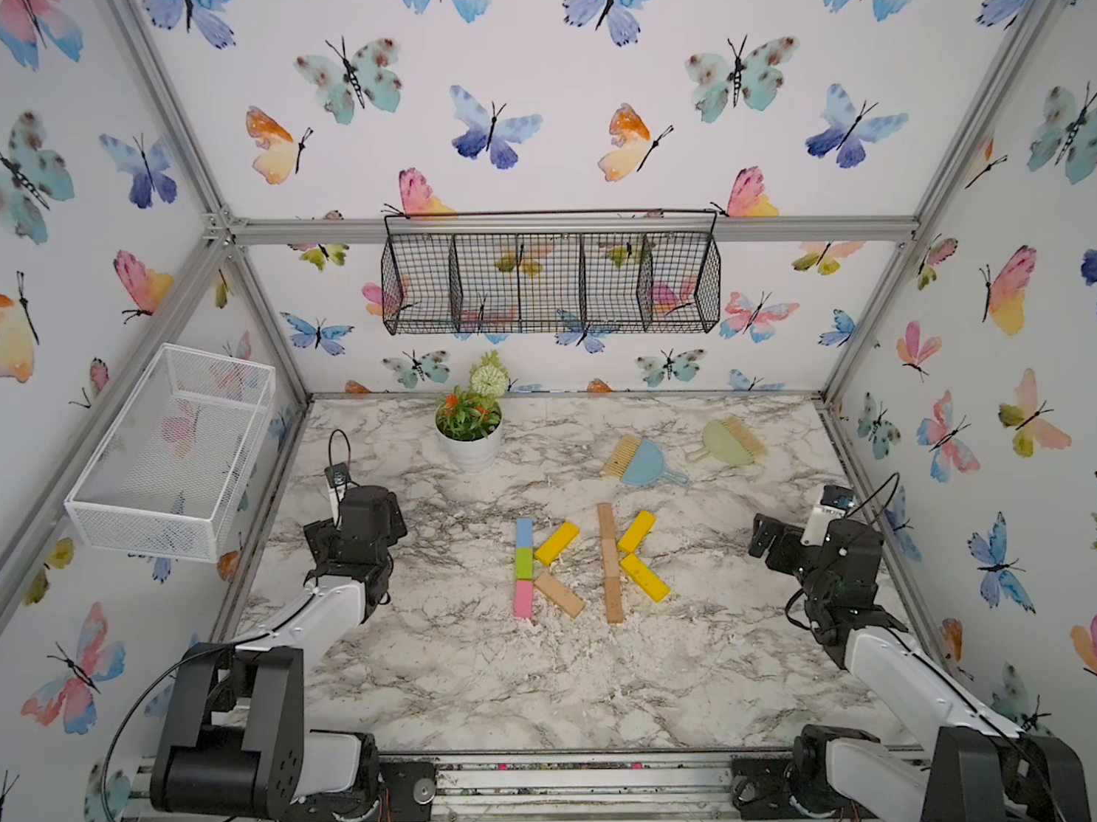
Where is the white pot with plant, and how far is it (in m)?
(469, 419), 0.975 m
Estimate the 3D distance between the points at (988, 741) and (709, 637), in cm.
45.9
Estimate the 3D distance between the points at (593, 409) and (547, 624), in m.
0.500
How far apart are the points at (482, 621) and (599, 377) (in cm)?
60.3
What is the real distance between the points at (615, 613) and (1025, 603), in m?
0.568
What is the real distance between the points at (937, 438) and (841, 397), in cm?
31.2
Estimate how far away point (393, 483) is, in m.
1.090
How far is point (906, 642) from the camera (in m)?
0.578
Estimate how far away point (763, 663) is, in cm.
87.1
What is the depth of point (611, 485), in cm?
108.1
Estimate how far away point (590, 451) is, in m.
1.138
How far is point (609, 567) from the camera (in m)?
0.963
